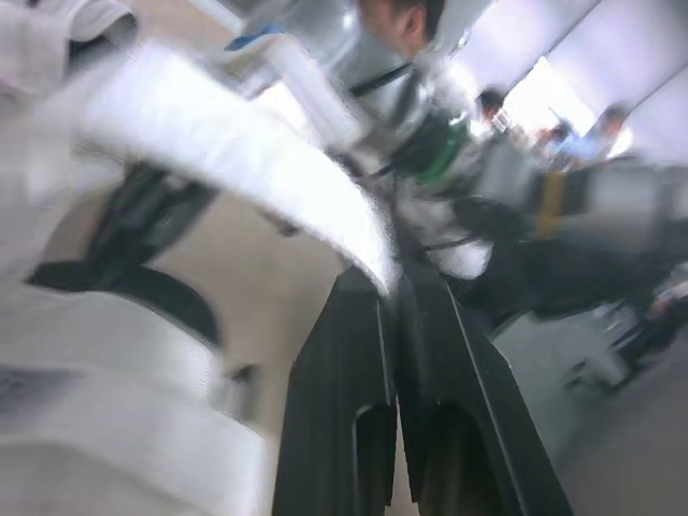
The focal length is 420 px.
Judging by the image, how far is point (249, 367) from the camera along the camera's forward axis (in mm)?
251

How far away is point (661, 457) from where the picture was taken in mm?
241

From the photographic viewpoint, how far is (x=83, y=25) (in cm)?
26.9

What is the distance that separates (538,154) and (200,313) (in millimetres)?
281

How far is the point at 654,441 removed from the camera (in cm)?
24.8

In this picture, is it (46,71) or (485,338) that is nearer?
(485,338)

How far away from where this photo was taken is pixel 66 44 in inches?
10.16

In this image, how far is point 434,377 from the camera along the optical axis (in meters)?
0.06

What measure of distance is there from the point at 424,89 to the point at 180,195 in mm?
181

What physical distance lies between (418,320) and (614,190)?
12.43 inches

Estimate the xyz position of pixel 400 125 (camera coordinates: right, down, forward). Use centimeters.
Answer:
(3.7, -9.1, 29.4)

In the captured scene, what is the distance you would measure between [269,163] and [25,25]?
0.905 feet

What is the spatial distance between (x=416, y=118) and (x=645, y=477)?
26.1 cm

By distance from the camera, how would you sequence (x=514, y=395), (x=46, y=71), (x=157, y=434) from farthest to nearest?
(x=46, y=71) > (x=157, y=434) > (x=514, y=395)

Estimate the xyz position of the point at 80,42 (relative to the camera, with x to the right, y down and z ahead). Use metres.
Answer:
(-0.176, -0.140, 0.274)

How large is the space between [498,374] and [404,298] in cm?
1.9

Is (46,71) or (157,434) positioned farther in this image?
(46,71)

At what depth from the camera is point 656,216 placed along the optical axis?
0.30m

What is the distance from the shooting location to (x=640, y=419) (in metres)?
0.26

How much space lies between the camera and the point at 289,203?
6.5 centimetres

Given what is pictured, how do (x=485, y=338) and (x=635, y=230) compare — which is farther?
(x=635, y=230)

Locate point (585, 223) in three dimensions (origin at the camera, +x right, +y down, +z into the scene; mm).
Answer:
(183, -25, 323)

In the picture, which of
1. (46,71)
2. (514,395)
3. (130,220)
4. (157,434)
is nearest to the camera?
(514,395)
